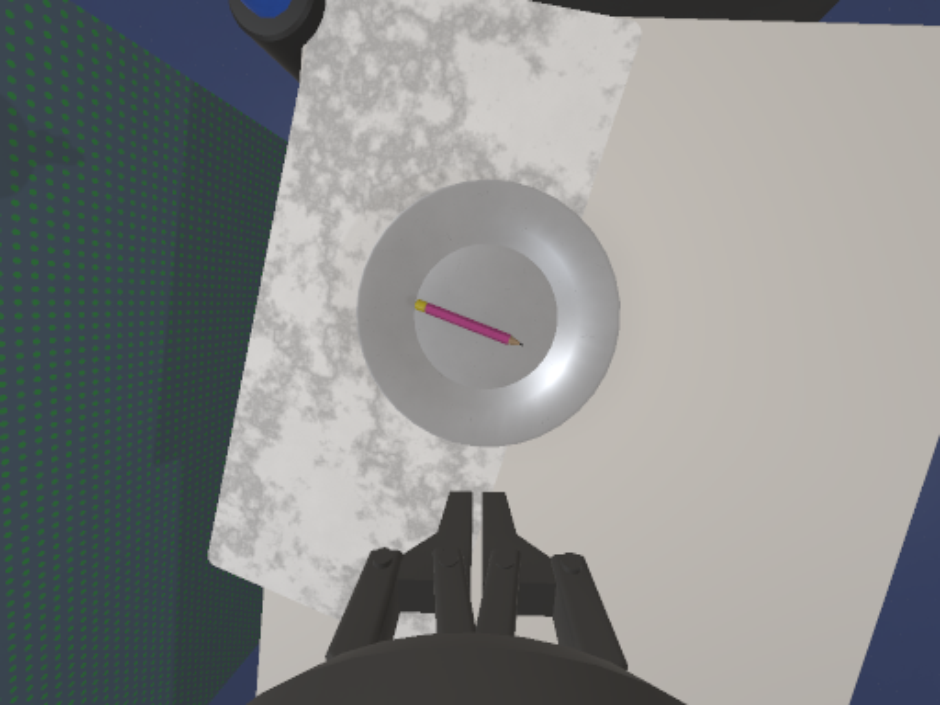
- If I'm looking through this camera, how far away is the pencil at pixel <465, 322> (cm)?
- 36.1 cm, roughly.
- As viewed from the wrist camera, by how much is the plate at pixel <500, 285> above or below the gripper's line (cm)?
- Moving 1.9 cm up aligns it.
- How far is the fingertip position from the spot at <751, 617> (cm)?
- It's 41.3 cm.
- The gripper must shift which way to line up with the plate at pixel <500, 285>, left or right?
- Right!
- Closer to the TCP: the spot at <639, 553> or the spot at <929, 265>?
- The spot at <639, 553> is the closer one.
